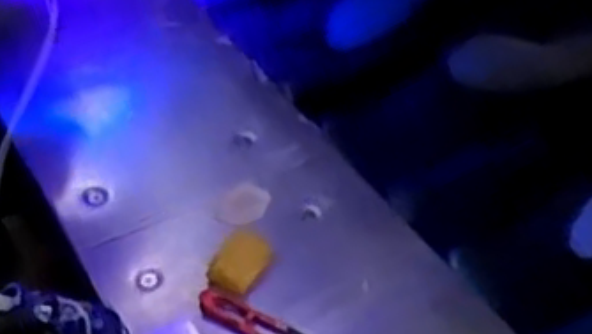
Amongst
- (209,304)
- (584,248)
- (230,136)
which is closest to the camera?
(209,304)

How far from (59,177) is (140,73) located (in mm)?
200

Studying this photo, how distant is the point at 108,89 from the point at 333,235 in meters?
0.357

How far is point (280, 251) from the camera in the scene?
82.7 cm

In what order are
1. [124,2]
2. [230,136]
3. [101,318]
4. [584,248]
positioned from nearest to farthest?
[101,318] < [584,248] < [230,136] < [124,2]

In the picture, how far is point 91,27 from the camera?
1088 mm

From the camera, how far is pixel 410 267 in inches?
31.58

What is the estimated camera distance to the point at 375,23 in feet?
3.763

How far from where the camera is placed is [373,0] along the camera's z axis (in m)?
1.154

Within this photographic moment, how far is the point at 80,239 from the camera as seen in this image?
2.803 ft

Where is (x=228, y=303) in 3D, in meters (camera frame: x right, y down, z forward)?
(-0.049, 0.099, 0.772)

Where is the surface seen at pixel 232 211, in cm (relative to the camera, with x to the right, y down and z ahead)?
(-5.2, 3.6, 86.1)

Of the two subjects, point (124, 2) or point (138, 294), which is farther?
point (124, 2)

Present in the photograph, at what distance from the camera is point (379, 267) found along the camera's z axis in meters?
0.801

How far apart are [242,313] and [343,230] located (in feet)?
0.398

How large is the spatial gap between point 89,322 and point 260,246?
195mm

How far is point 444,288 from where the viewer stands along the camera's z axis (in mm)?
782

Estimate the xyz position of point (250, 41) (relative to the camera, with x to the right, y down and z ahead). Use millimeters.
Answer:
(-51, -139, 1168)

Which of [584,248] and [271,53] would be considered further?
[271,53]

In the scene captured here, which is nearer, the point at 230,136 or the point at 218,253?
the point at 218,253

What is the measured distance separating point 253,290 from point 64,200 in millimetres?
210

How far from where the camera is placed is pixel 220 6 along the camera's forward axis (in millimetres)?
1188

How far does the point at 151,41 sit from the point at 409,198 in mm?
334
